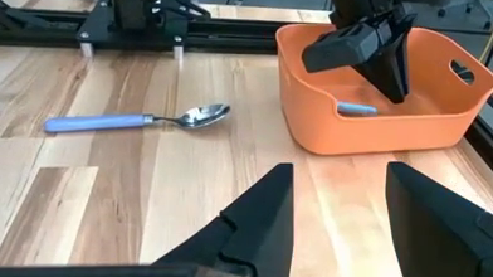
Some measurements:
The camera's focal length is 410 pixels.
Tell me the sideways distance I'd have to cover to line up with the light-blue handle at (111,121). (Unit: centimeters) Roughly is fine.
Left by 19 cm.
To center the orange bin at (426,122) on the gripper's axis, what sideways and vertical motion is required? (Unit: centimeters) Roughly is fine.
Right by 10 cm, then down by 9 cm.
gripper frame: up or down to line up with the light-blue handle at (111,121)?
Down.
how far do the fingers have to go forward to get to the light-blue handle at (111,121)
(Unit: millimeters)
Approximately 252 mm.
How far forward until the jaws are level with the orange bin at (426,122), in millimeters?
Approximately 259 mm.
